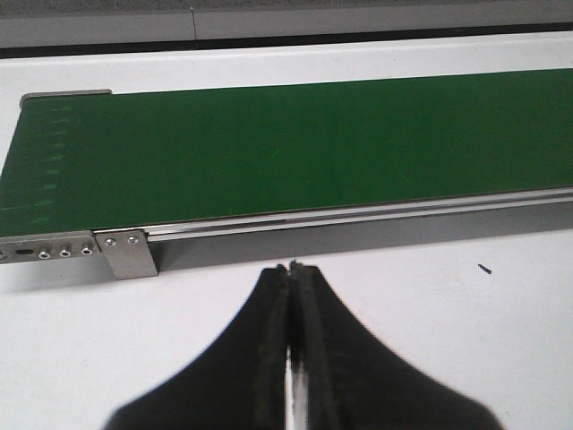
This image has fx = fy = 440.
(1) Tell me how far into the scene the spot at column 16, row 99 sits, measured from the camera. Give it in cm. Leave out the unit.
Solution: 49.7
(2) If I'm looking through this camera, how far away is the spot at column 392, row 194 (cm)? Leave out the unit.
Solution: 35.1
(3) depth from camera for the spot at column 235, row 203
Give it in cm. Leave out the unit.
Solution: 33.9
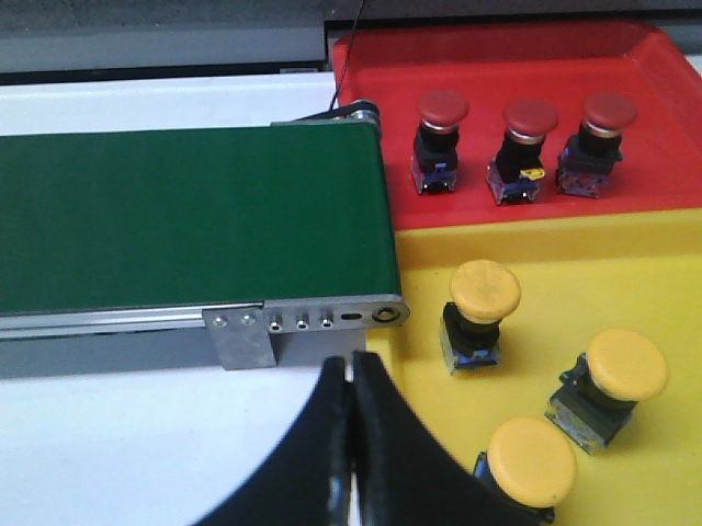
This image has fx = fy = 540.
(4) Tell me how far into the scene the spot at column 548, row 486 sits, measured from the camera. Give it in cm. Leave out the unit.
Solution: 22.8
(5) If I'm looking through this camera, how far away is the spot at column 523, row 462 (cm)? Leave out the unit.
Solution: 23.3
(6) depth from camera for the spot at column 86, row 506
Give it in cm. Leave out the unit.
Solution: 29.9
